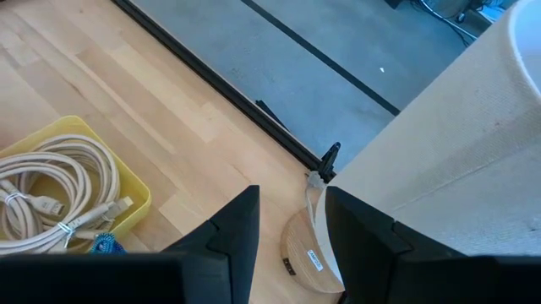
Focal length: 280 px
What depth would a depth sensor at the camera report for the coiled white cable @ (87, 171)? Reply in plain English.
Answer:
Approximately 17.0 inches.
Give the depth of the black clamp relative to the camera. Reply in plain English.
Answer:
About 20.0 inches.
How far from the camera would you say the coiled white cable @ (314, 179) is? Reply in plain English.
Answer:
Its depth is about 19.9 inches.
